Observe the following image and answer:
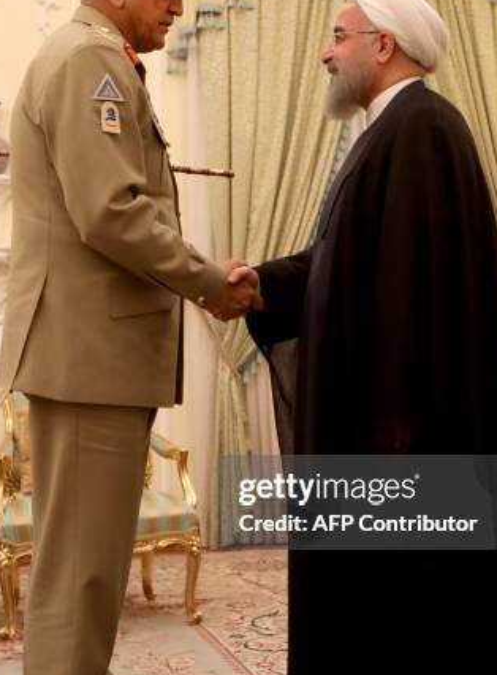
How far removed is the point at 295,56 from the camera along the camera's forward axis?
6971 mm

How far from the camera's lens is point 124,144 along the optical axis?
8.29 ft

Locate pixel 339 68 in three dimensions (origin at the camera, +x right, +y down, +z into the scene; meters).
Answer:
(0.21, -0.63, 2.90)

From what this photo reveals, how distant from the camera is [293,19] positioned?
22.8ft

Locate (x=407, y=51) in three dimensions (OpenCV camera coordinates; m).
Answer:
(0.37, -0.66, 2.85)

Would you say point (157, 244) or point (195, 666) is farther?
point (195, 666)

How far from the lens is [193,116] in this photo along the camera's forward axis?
270 inches

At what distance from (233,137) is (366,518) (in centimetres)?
446

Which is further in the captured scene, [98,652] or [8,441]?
[8,441]

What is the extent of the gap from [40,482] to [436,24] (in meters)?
1.37

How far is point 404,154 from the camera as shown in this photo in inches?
105

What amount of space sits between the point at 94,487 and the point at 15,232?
1.88 feet

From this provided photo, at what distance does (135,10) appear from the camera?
2711mm

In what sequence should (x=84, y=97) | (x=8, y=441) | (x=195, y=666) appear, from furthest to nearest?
(x=8, y=441) > (x=195, y=666) > (x=84, y=97)

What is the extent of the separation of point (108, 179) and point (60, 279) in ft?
0.79

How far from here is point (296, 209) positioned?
22.8 feet

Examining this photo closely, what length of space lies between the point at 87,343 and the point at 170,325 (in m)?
0.23

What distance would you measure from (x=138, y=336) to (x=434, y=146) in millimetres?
760

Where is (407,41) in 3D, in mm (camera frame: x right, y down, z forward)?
(364, -676, 2832)

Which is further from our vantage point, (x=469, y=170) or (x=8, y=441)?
(x=8, y=441)

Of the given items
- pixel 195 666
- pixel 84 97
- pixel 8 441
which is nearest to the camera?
pixel 84 97

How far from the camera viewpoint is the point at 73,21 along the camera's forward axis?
2670mm

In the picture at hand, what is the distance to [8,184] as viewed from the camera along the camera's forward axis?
647 centimetres
